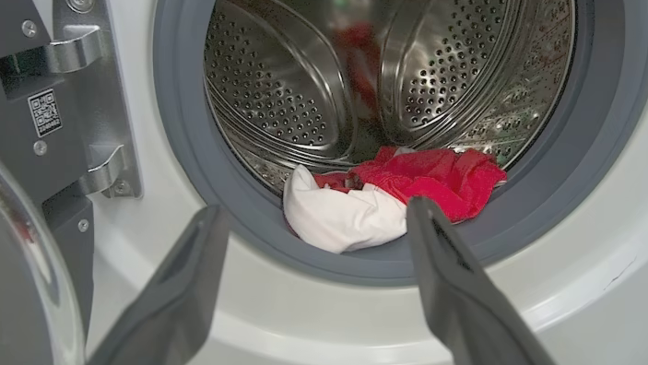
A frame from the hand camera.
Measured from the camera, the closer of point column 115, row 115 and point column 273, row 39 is point column 115, row 115.
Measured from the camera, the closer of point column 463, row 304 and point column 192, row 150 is point column 463, row 304.
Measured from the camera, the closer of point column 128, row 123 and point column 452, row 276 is point column 452, row 276.
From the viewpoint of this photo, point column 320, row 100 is 608 mm away.
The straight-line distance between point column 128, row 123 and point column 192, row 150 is 40 mm.
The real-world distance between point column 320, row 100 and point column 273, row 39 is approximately 105 mm.
